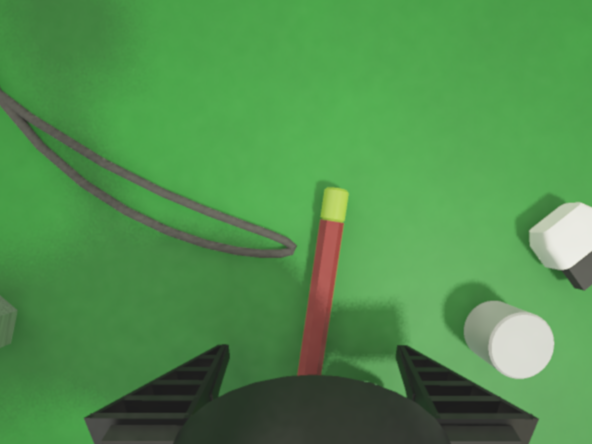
1. Tell me the along-axis distance from the gripper's tips to the pencil at (323, 281). Tell me briefly.
Still 0.8 cm.
2. Tell me the along-axis distance from the gripper's tips to pixel (114, 109). Tell me briefly.
Still 3.9 cm.
3. Tell me the along-axis distance from the gripper's tips to the plug at (575, 244). Tell me briefly.
Still 1.5 cm.
4. Tell me the along-axis distance from the gripper's tips to pixel (388, 35). Tell me briefly.
Still 5.6 cm.
5. Tell me the along-axis distance from the gripper's tips to pixel (126, 48). Tell me briefly.
Still 4.8 cm.
6. Horizontal and vertical move so the jaws point at the plug at (575, 244)? Answer in a sentence.
Translate 11.1 cm to the right and 4.4 cm up.
